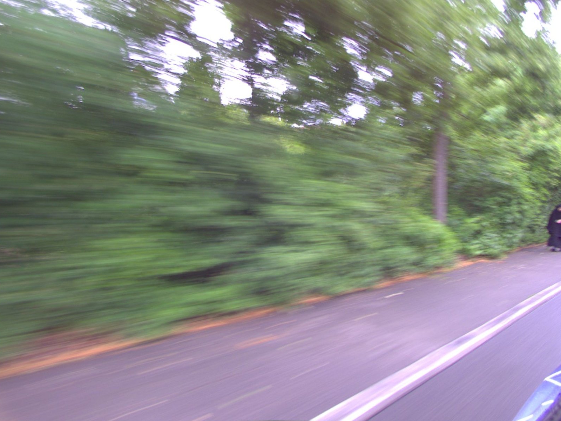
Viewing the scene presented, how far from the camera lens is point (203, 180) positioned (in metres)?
4.04

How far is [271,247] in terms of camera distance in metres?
4.53

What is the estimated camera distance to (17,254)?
10.9 feet

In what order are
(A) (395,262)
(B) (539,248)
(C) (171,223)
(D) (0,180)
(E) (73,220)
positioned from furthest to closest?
(B) (539,248), (A) (395,262), (C) (171,223), (E) (73,220), (D) (0,180)

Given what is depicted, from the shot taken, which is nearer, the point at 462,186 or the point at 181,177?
the point at 181,177

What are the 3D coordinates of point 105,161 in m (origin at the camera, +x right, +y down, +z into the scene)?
(-1.79, -0.48, 3.52)

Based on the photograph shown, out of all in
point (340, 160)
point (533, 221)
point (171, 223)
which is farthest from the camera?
point (533, 221)

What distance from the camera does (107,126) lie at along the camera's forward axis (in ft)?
10.7

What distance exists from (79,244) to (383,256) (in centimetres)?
467

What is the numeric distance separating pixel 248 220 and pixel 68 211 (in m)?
2.01

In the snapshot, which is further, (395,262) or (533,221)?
(533,221)

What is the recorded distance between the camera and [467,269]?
24.8ft

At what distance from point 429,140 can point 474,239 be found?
10.1 feet

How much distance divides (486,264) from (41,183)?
888cm

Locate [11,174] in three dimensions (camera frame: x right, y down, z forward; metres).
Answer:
(-2.15, -0.28, 2.74)

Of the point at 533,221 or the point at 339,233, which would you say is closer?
the point at 339,233

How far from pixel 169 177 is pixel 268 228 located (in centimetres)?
178

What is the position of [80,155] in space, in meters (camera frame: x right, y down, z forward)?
(-1.89, -0.50, 3.26)

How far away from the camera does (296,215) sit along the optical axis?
13.8 feet

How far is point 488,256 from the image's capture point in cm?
935

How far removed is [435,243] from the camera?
295 inches

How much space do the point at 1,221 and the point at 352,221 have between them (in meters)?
3.90

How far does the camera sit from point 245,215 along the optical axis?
455cm
